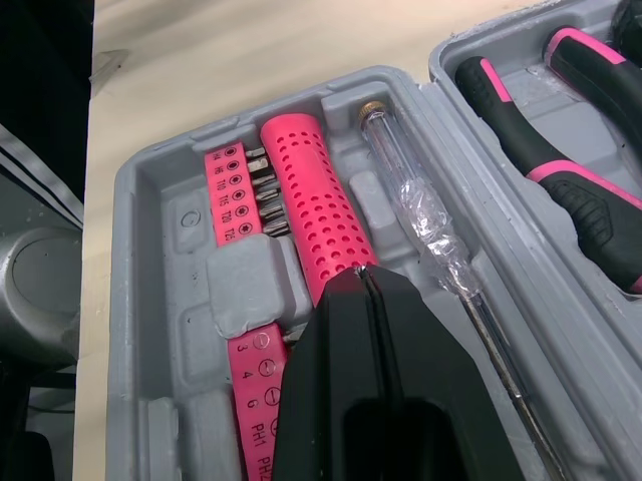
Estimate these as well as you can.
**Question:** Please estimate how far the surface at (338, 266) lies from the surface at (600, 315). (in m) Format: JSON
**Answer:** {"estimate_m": 0.069}

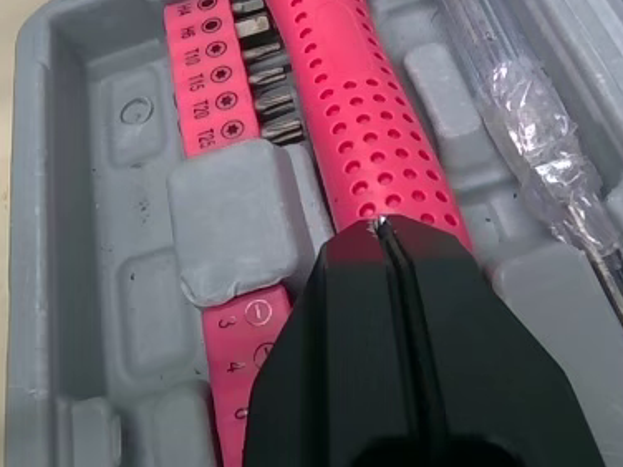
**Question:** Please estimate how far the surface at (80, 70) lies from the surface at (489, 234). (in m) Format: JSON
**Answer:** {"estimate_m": 0.107}

